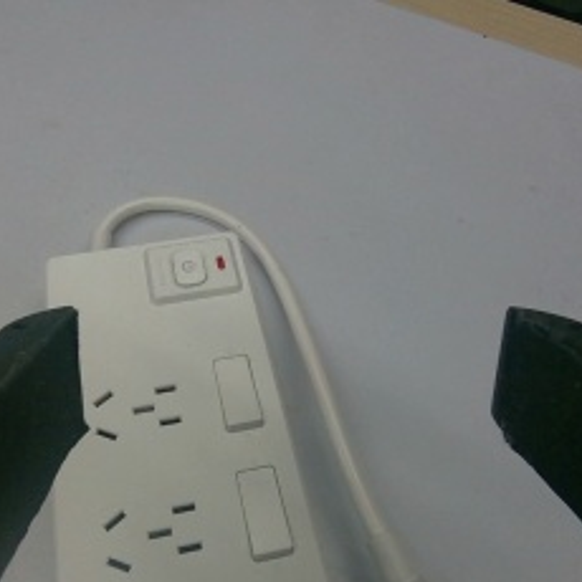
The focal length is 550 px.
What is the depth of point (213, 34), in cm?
36.3
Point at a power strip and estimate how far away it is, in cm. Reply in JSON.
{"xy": [183, 522], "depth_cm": 18.4}
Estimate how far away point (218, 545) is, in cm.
18.1
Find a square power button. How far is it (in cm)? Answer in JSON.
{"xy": [191, 266], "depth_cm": 23.3}
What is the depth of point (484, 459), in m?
0.223
